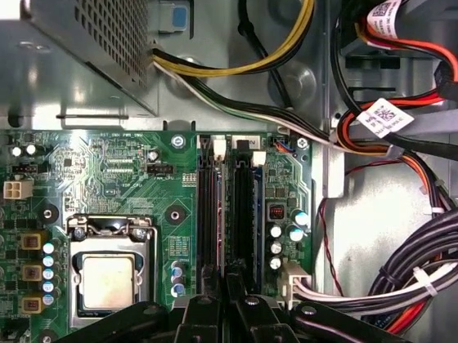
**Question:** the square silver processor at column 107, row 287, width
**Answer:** 30 millimeters.

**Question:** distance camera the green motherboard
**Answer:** 188 millimeters.

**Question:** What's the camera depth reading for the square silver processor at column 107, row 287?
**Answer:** 185 millimeters.

